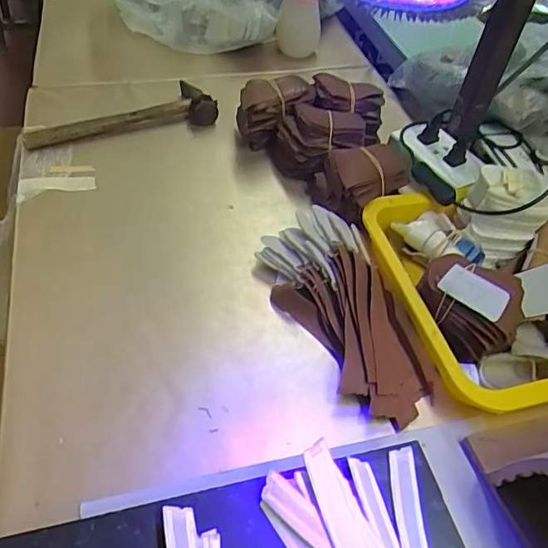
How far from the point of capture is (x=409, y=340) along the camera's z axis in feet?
1.619

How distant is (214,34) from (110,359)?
59.0 cm

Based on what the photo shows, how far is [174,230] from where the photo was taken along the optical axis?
56.7cm

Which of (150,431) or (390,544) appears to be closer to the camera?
(390,544)

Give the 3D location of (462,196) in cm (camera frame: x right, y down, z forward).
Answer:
(21.0, -8.6, 56.7)

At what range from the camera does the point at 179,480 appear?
0.387 m

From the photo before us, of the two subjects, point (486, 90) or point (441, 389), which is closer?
point (441, 389)

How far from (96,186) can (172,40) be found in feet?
1.193

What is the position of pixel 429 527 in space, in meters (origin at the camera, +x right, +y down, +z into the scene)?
(0.102, 0.166, 0.334)

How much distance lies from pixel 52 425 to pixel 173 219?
25.7 centimetres

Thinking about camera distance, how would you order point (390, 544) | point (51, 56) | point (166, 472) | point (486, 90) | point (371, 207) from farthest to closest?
point (51, 56), point (486, 90), point (371, 207), point (166, 472), point (390, 544)

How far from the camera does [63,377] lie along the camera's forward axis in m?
0.437

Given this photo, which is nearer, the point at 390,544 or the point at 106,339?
the point at 390,544

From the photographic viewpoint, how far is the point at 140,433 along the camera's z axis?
40.9cm

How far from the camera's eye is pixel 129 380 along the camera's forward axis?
438 millimetres

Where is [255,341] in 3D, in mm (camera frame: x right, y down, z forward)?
(-17, 63, 473)

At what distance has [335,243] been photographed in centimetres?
51.0

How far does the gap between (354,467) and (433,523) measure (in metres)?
0.061

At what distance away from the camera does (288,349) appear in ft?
1.542

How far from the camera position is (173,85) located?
0.731m

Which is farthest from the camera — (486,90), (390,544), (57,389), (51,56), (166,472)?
(51,56)

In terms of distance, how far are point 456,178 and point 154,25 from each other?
562 mm

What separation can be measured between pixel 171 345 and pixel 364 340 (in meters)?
0.174
